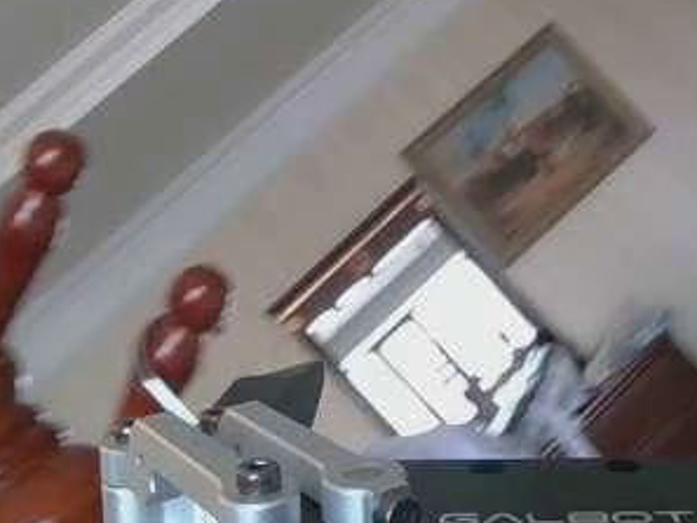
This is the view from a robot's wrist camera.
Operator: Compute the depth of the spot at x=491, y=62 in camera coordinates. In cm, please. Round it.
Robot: 364
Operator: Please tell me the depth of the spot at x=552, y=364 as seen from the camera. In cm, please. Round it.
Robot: 309
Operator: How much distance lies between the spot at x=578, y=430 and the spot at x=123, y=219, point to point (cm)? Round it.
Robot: 185
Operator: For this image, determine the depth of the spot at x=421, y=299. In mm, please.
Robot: 3528
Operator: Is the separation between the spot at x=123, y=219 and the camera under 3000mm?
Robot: no
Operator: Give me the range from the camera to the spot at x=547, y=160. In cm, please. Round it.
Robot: 356
